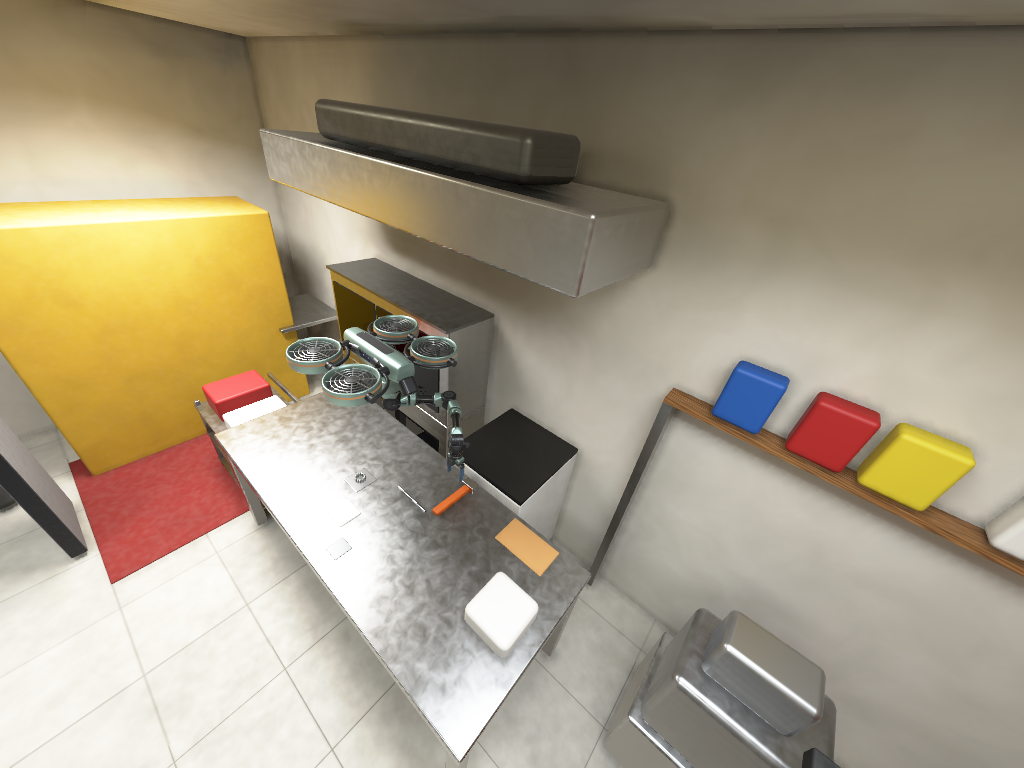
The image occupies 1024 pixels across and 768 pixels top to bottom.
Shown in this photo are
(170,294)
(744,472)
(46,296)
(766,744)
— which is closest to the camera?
(766,744)

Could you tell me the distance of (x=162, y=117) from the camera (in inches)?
117.48

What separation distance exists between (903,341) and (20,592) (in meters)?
4.62

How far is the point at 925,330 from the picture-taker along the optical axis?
1.23 m

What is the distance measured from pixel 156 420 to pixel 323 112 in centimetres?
281.0

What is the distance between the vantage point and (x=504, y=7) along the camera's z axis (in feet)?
4.51

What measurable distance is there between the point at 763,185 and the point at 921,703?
7.694 feet

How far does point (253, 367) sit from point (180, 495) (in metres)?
1.19

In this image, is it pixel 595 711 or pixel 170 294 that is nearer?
pixel 595 711

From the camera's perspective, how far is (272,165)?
2.31 m

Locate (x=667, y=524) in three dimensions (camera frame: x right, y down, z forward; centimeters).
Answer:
(91.3, 82.5, 220.1)

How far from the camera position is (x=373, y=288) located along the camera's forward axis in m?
2.58

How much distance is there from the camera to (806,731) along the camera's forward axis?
1.38m

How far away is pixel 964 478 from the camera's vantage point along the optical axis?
1.30m

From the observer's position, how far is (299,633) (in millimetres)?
2254

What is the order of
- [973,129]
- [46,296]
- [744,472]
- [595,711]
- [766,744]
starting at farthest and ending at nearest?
[46,296] → [595,711] → [744,472] → [766,744] → [973,129]

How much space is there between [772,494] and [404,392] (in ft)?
5.88

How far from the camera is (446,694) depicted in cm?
140.4

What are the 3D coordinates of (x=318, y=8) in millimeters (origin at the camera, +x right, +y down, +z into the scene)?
(-928, -1801, 1798)

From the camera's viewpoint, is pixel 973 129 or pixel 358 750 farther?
pixel 358 750

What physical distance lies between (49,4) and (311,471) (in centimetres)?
346.0

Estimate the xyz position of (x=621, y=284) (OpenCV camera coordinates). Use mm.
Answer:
(537, -488, 1838)

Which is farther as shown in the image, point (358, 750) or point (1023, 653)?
point (358, 750)
